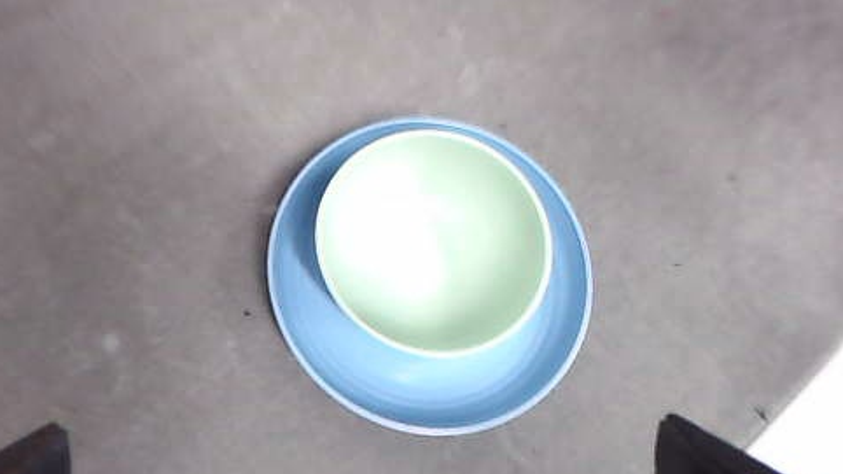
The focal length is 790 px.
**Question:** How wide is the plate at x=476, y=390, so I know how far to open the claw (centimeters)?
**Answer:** roughly 19.9 cm

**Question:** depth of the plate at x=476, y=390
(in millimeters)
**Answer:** roughly 474 mm

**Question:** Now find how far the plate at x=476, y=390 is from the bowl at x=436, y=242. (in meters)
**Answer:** roughly 0.096 m

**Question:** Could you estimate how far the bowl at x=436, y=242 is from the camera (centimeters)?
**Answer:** roughly 50.1 cm

